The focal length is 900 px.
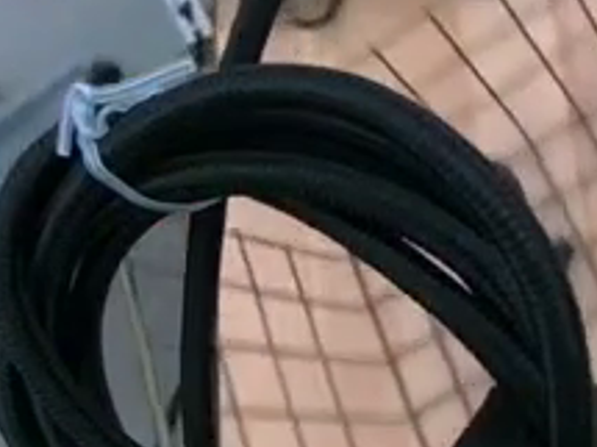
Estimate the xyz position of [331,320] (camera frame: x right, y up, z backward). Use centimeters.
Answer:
(1.7, -4.6, -43.4)

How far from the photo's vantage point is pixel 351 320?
42.8 cm

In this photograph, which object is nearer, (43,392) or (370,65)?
(43,392)

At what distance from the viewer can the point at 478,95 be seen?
0.427 m

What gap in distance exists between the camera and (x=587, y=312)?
1.177ft

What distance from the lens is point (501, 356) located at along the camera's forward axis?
0.092m

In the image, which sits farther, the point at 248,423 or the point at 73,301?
the point at 248,423

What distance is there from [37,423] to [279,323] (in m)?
0.334

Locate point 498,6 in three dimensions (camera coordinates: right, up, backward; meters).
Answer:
(0.098, 0.105, -0.437)

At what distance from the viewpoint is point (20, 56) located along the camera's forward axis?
219.0cm

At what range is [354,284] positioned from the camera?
0.434 meters

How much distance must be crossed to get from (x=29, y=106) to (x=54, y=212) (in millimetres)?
1907

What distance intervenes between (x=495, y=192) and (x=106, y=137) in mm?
44

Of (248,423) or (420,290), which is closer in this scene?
(420,290)

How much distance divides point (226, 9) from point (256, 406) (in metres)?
0.240

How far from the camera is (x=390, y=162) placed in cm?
9.6

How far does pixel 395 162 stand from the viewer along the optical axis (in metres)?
0.095
